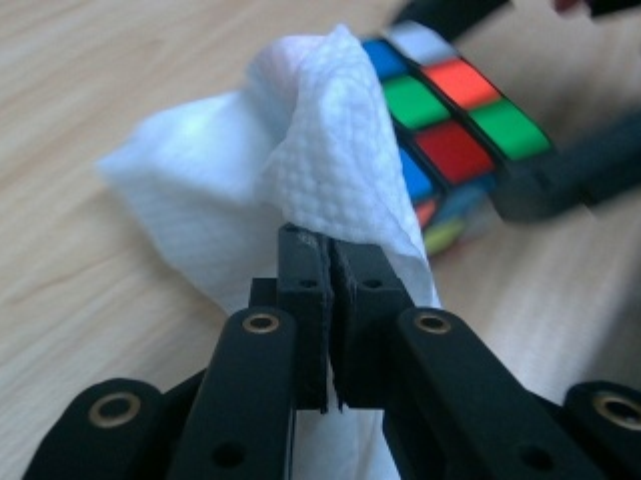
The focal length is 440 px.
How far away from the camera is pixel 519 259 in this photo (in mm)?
167

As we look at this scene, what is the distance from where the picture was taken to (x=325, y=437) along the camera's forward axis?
0.299 ft

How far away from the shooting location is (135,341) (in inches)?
5.09

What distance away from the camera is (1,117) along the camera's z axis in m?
0.164

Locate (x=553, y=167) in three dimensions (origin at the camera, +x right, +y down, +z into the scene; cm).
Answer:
(5.5, -1.7, 10.8)

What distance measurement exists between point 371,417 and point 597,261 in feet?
0.413

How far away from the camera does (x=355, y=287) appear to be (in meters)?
0.071

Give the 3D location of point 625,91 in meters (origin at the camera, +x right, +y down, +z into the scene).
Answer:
(0.150, -0.074, 0.229)

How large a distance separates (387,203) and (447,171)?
0.028m

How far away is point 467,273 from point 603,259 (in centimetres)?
5.6

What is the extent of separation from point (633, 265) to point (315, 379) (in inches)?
6.13

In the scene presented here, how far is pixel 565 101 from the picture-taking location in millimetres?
218

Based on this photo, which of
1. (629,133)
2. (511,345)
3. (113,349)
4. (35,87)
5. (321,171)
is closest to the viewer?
(321,171)

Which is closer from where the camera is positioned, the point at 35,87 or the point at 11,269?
the point at 11,269

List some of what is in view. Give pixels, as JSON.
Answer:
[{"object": "soft white paper wipe", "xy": [257, 189]}]

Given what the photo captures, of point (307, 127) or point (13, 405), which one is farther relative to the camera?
point (13, 405)

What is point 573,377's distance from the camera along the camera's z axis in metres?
0.147

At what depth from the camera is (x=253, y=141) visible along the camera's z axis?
10.8 cm
